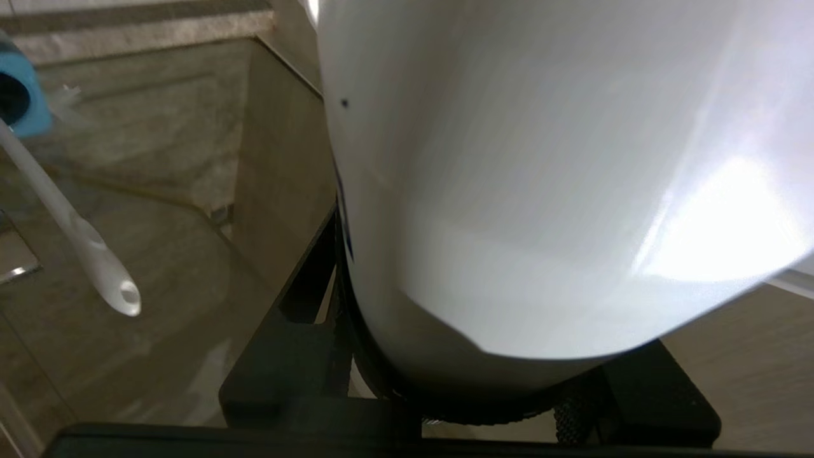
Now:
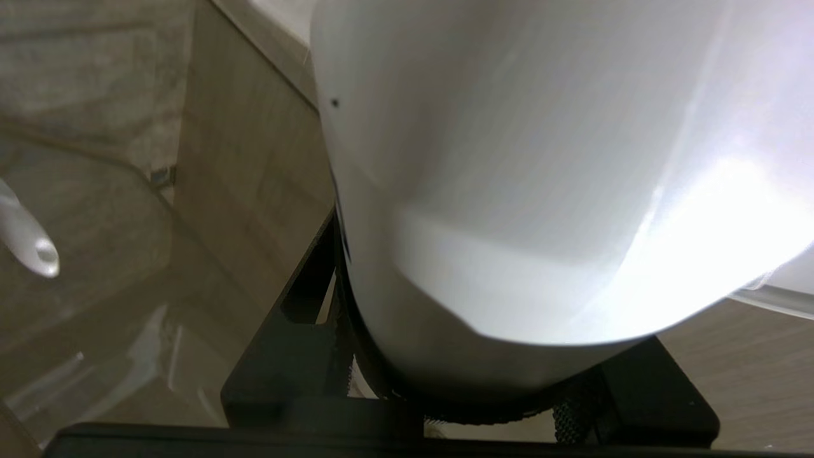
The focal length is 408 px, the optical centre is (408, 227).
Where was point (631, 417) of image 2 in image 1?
on the gripper
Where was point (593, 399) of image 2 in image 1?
on the gripper
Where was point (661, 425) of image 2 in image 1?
on the gripper
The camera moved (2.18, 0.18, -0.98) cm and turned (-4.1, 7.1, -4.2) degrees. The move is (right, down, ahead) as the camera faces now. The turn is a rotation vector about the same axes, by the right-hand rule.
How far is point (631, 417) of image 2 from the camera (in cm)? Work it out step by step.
Match in image 1: it moves with the camera, so can't triangulate
Depth by eye ≈ 6.8 cm
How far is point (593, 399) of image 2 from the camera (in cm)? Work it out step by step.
Match in image 1: it moves with the camera, so can't triangulate
Depth by eye ≈ 7.6 cm
